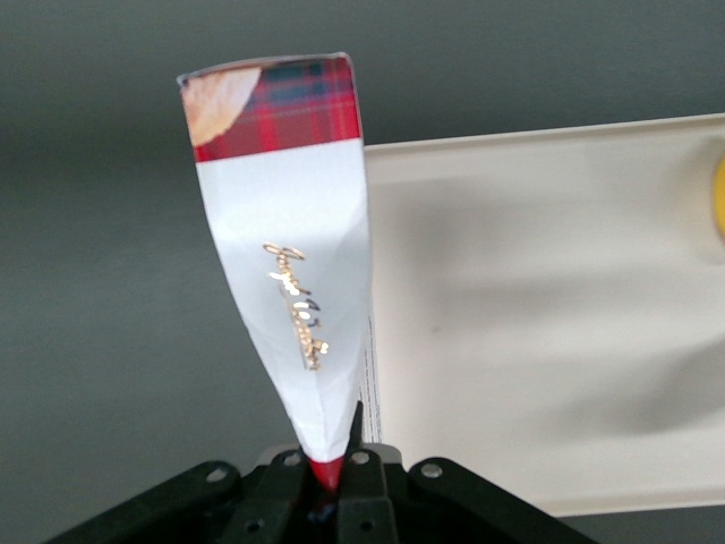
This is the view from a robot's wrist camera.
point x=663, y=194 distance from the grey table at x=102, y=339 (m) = 0.406
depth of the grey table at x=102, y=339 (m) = 0.316
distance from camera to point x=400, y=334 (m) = 0.308
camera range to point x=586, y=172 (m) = 0.297
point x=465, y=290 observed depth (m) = 0.304
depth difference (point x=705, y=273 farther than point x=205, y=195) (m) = 0.191
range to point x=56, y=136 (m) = 0.309
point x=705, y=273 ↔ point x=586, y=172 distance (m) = 0.108
